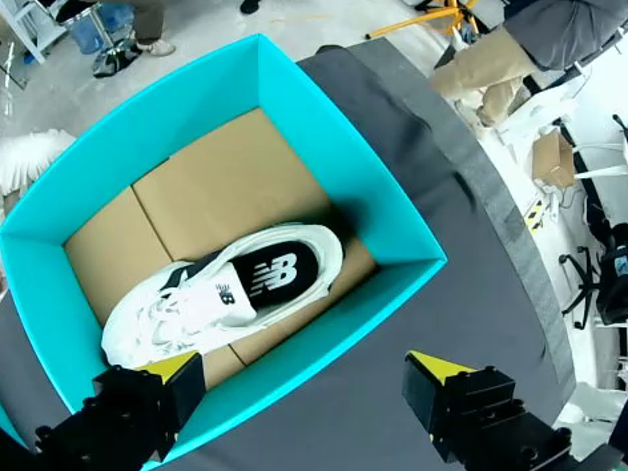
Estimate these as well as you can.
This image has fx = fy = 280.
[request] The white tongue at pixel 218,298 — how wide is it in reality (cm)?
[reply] 4.3
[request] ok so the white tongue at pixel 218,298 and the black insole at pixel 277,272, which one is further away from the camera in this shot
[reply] black insole
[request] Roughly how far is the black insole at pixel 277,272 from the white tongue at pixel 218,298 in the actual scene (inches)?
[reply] 3.1
